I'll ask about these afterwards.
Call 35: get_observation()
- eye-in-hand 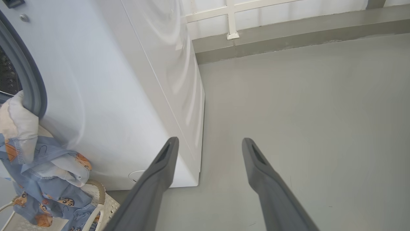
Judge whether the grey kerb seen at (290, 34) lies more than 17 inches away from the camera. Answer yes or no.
yes
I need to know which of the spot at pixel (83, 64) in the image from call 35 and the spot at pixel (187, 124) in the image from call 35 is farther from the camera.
the spot at pixel (187, 124) in the image from call 35
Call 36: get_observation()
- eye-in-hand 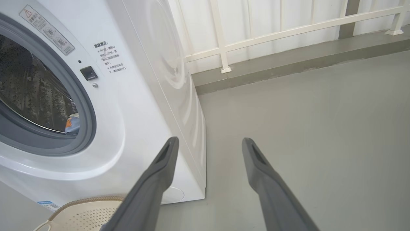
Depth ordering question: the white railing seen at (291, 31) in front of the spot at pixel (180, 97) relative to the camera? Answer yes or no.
no
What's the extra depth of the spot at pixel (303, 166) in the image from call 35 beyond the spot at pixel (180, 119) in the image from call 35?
roughly 2.7 inches
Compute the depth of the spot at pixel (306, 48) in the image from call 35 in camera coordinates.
roughly 30.6 inches
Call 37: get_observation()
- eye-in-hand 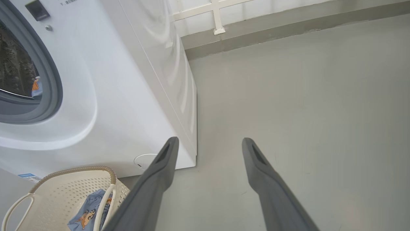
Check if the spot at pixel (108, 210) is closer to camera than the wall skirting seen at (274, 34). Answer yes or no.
yes
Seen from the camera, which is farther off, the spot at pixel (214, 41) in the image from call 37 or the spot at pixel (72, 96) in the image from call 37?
the spot at pixel (214, 41) in the image from call 37
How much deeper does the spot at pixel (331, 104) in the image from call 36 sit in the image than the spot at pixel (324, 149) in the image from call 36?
roughly 5.8 inches
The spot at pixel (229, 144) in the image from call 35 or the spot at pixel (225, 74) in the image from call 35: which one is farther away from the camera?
the spot at pixel (225, 74) in the image from call 35
